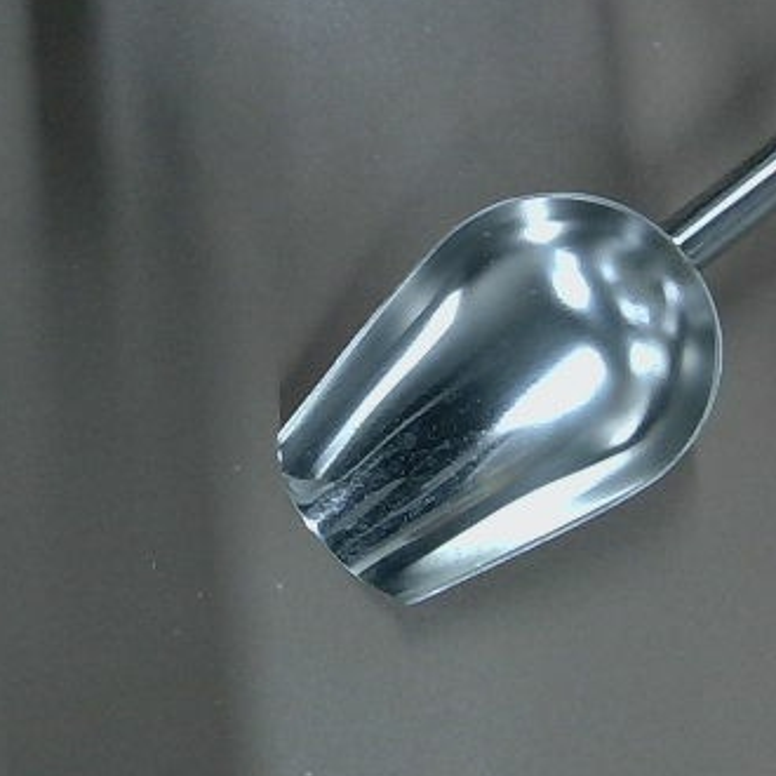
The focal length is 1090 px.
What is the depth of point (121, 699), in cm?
36.8
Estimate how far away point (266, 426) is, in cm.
36.9
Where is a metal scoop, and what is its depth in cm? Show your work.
Pixel: (532, 379)
Opposite edges: (580, 194), (698, 430)
Size in pixels = √((698 − 580)² + (430 − 194)²) = 264 px
Actual size ≈ 7.8 cm
Depth = focal length × actual size / size in pixels = 1090 × 7.8 / 264 = 32.2 cm
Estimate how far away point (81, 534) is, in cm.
37.0
